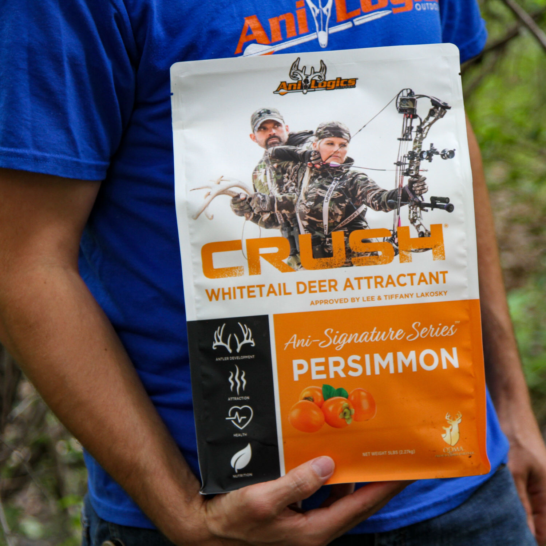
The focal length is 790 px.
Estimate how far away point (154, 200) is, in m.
0.727
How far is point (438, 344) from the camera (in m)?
0.685
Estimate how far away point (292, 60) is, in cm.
67.6
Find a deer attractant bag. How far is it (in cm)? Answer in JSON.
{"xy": [331, 264], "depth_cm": 67.7}
